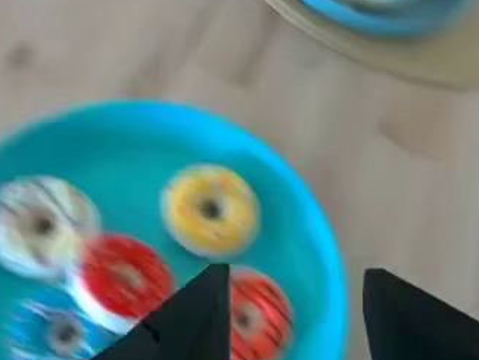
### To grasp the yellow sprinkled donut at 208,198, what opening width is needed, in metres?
0.052

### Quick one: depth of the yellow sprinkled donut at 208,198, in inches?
9.8

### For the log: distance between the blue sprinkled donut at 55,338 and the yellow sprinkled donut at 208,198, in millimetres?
97

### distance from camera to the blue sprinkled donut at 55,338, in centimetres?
20.8

